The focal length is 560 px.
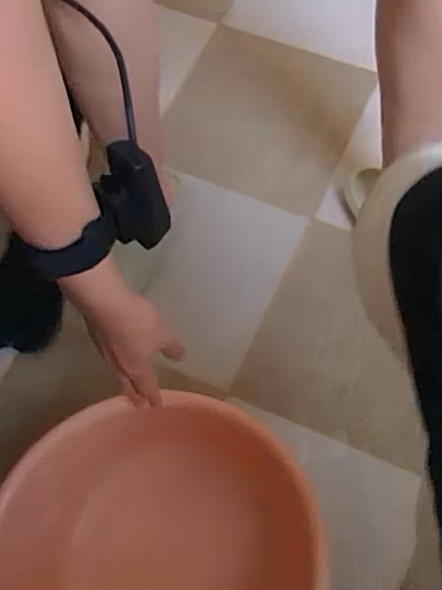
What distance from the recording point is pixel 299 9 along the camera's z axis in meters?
1.100

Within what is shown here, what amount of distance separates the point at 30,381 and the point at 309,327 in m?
0.396

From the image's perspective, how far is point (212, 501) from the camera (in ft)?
2.220

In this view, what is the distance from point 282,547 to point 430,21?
586 mm

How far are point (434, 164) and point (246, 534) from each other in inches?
20.92

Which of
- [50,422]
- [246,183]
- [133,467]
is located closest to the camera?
[133,467]

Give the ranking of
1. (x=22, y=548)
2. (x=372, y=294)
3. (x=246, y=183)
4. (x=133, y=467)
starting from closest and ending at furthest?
1. (x=372, y=294)
2. (x=22, y=548)
3. (x=133, y=467)
4. (x=246, y=183)

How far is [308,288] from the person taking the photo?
79.0 cm

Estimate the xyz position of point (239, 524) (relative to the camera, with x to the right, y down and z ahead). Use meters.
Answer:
(0.022, 0.282, 0.662)

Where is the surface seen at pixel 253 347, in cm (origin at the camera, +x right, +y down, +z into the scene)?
(4.5, 7.4, 77.6)

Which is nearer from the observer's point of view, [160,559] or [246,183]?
[160,559]

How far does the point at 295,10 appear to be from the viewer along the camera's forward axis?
1.101 metres

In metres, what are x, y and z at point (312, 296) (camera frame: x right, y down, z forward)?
(0.129, 0.004, 0.782)

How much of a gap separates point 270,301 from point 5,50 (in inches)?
22.06

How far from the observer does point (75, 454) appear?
657 millimetres

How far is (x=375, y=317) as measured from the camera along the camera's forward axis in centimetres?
28.1

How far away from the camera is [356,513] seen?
66.8 cm

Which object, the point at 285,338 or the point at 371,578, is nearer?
the point at 371,578

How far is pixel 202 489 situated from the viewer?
0.683 m

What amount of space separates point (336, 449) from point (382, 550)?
0.442 feet

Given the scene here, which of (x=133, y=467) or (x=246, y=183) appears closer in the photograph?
(x=133, y=467)

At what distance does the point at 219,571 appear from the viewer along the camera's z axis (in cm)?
63.2

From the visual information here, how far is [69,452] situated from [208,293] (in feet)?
0.925
